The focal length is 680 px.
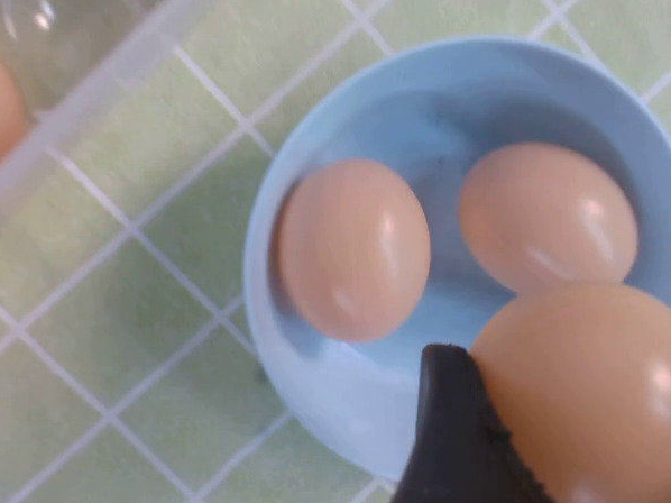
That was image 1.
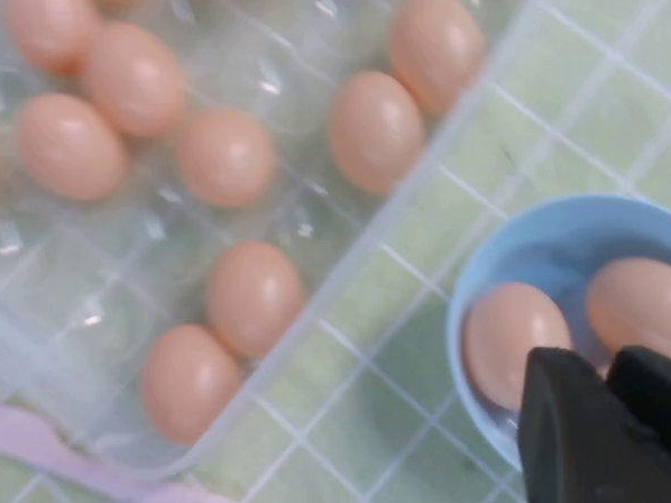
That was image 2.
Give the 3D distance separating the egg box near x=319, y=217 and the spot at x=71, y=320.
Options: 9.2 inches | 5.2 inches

5.2 inches

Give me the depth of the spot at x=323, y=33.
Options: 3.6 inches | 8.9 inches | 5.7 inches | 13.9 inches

13.9 inches

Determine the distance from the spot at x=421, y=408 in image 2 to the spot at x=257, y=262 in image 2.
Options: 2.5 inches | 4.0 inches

4.0 inches

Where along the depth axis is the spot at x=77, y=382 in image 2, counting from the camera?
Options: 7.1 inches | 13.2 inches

13.2 inches

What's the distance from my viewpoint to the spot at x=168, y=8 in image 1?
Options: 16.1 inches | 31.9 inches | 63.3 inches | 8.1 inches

8.1 inches

